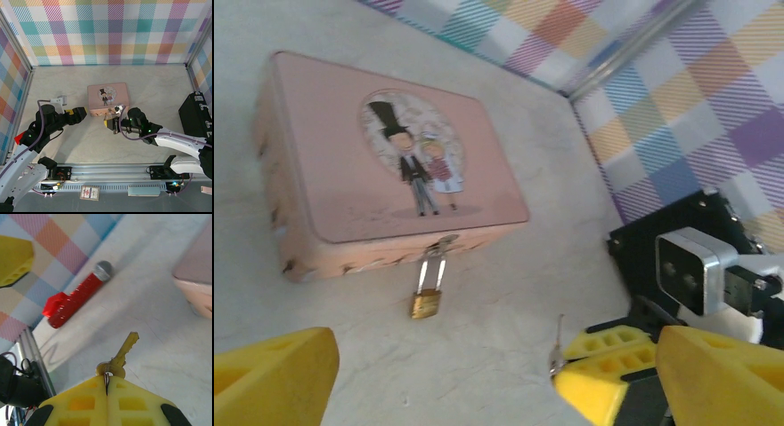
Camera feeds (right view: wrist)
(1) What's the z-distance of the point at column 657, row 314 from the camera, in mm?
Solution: 240 mm
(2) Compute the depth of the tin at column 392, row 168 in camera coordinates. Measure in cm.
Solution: 30.6 cm
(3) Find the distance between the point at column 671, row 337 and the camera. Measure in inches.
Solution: 3.4 in
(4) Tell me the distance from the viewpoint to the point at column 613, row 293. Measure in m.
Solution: 0.622 m
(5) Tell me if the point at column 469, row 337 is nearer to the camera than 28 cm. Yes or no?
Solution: no
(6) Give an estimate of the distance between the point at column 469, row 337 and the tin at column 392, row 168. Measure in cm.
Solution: 20.2 cm
